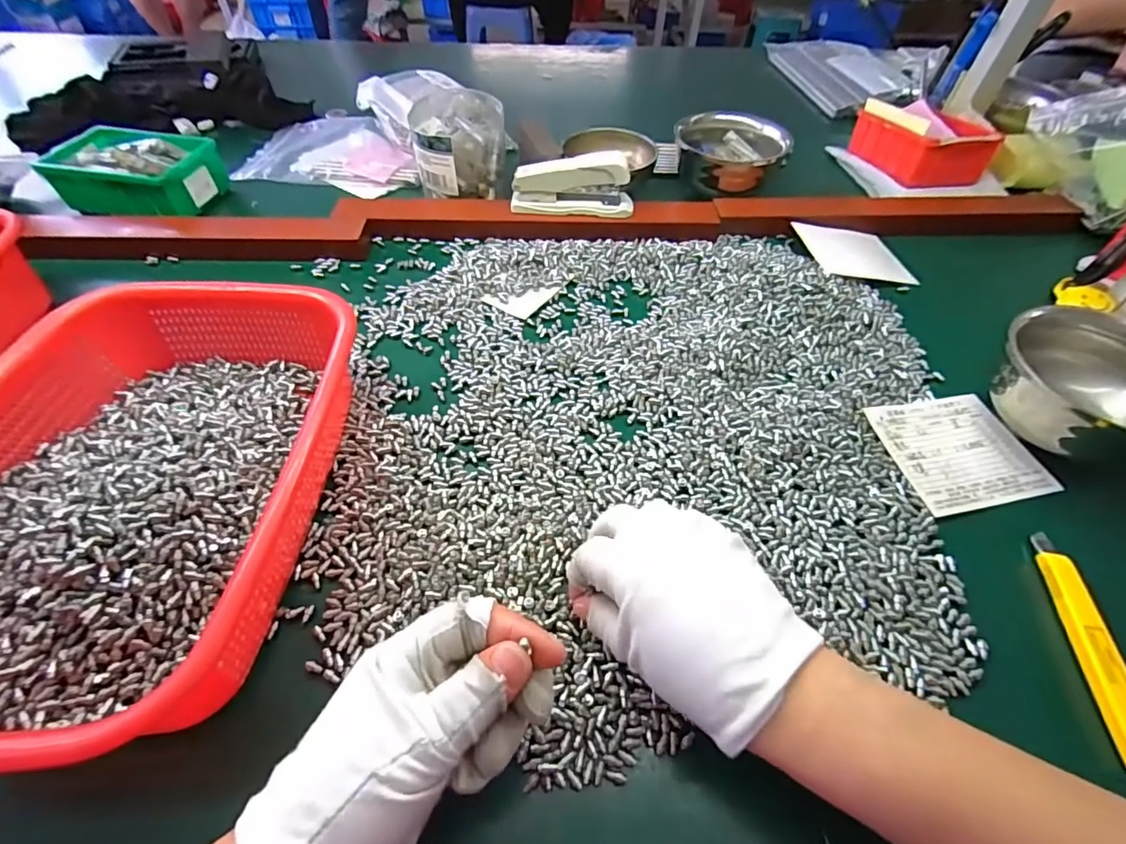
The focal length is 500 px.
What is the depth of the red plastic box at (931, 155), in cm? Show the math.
Opposite edges: (847, 145), (993, 157)
Actual size ≈ 17.7 cm
Size in pixels = √((993 - 847)² + (157 - 145)²) = 146 px
Distance = focal length · actual size / size in pixels = 500 · 17.7 / 146 = 60.6 cm
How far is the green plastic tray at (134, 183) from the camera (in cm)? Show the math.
Opposite edges: (33, 169), (227, 173)
Actual size ≈ 21.3 cm
Size in pixels = √((227 - 33)² + (173 - 169)²) = 194 px
Distance = focal length · actual size / size in pixels = 500 · 21.3 / 194 = 54.9 cm
